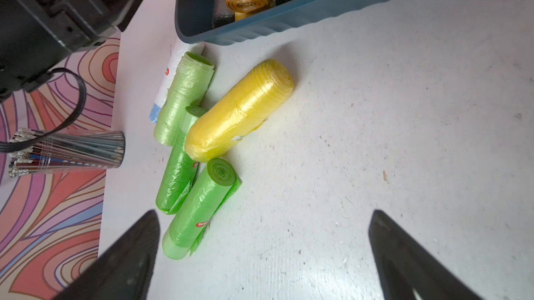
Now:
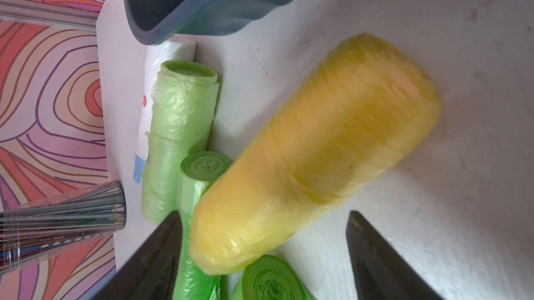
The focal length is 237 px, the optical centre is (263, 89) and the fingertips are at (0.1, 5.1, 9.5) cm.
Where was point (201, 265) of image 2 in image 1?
[189, 153]
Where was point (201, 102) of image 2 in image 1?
[203, 77]
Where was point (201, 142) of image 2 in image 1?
[197, 100]
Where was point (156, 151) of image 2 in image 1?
[172, 99]
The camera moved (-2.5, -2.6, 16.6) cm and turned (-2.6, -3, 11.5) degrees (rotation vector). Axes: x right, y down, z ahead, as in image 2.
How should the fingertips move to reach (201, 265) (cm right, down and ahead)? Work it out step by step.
Match in image 1: (189, 153)
Lens distortion: small
With the camera's turn undone = (189, 153) rotated by (2.6, 3, -11.5) degrees = (216, 153)
Shift in y = 153 - 265 = -112 px
Pixels from centre = 153 - 89 = 64 px
Depth = (focal length * move down - pixels from centre * move ahead) / shift = (237 * (-2.6) - 64 * 16.6) / (-112) = (-616.2 - 1062.4) / (-112) = -1678.6 / (-112) = 15.0 cm
Right of the camera: about -3.9 cm
Down from the camera: about 10.4 cm
From the fingertips = (right, down, depth) - fingertips = (-3.9, 10.4, 15.0) - (0.1, 5.1, 9.5) = (-4.0, 5.3, 5.5) cm
Between the fingers? no
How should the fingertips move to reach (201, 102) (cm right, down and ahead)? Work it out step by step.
Match in image 1: (203, 77)
Lens distortion: small, but non-square pixels can throw off triangulation
Depth: about 19.6 cm
Right of the camera = (x - centre x) * depth / focal length = (201 - 263) * 19.6 / 237 = -5.1 cm
Down from the camera = (y - centre y) * depth / focal length = (102 - 89) * 19.6 / 237 = 1.1 cm
From the fingertips = (right, down, depth) - fingertips = (-5.1, 1.1, 19.6) - (0.1, 5.1, 9.5) = (-5.2, -4.0, 10.1) cm
Between the fingers? no
